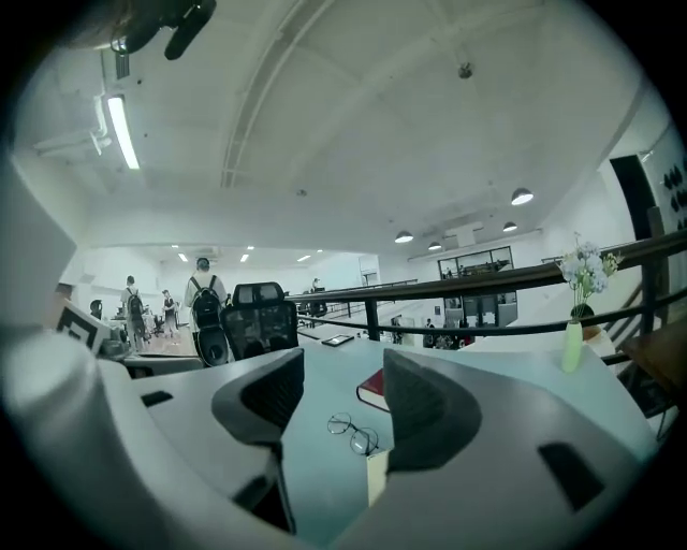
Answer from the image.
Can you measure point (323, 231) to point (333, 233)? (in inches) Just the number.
12.3
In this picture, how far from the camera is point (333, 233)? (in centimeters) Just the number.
437.5
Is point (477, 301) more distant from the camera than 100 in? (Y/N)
Y
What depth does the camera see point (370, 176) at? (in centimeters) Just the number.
332.7
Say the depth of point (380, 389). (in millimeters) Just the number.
329
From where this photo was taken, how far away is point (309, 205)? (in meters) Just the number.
3.889
